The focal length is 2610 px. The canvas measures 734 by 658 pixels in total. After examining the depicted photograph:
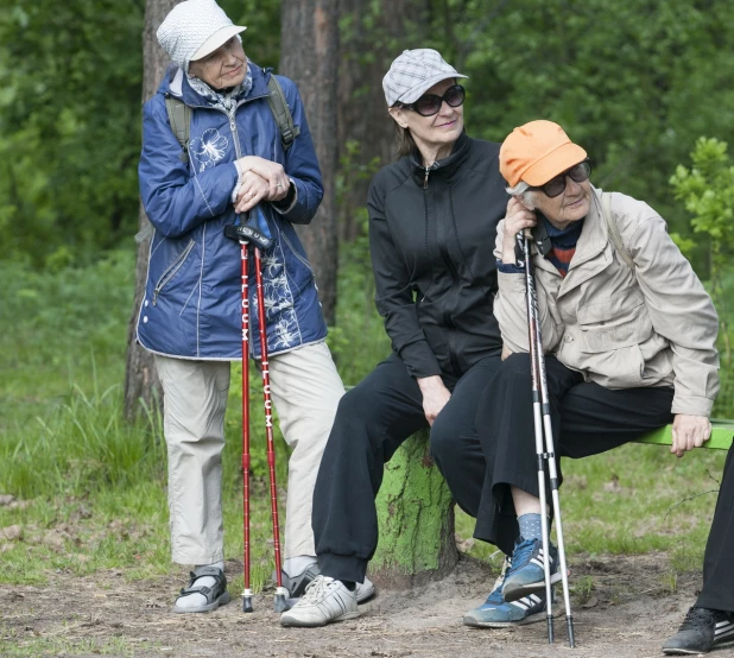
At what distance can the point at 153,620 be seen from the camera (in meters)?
9.58

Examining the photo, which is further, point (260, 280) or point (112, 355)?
point (112, 355)

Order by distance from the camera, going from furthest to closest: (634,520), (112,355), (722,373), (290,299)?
(112,355), (722,373), (634,520), (290,299)

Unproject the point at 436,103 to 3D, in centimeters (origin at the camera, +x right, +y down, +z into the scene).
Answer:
(25, -82, 948)

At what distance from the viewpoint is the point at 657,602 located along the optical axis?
9.66 m

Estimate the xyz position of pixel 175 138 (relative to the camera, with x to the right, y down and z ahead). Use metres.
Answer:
(-0.71, -0.70, 9.63)

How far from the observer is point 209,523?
32.9ft

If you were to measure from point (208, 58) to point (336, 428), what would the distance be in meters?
1.42

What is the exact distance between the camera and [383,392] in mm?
9508

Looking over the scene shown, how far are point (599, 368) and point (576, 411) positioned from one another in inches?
8.9

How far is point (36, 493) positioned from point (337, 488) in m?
4.44

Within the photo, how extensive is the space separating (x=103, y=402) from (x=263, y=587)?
4.49 m

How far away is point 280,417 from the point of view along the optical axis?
996 cm

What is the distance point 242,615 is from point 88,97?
64.6 ft

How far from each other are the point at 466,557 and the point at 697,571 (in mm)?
936

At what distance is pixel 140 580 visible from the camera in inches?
430

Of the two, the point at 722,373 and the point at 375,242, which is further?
the point at 722,373

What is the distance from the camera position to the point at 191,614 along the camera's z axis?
9.75 meters

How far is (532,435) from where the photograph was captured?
8727 mm

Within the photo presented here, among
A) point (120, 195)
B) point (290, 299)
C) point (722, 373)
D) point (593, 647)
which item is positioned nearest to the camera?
point (593, 647)

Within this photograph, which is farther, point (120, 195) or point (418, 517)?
point (120, 195)

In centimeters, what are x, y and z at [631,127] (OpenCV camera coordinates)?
(280, -213, 2759)

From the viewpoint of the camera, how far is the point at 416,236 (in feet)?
31.4
